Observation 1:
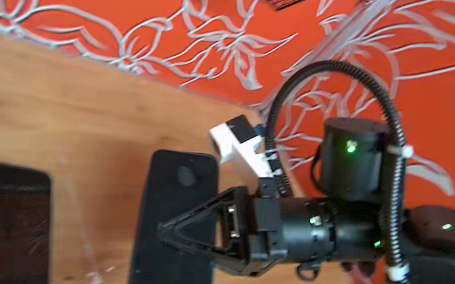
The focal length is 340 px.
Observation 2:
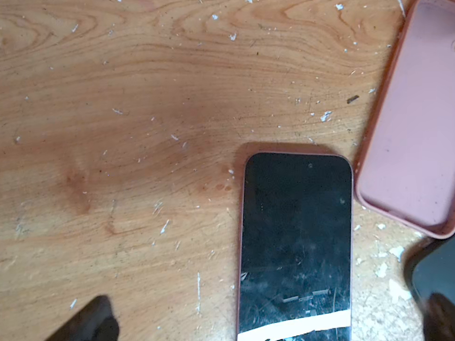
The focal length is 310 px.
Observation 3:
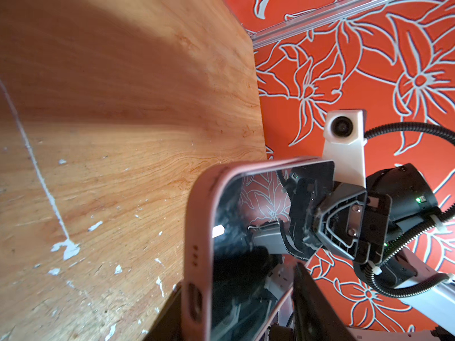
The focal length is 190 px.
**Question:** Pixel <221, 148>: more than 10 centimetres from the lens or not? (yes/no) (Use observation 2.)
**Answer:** Yes.

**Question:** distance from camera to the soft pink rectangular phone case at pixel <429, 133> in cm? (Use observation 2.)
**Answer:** The soft pink rectangular phone case at pixel <429, 133> has a depth from the camera of 20.7 centimetres.

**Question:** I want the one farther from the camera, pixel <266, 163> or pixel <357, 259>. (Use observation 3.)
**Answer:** Comparing how far pixel <266, 163> and pixel <357, 259> are from the camera, the farther is pixel <357, 259>.

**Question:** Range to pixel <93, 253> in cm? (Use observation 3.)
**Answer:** Pixel <93, 253> is at a depth of 16.8 centimetres.

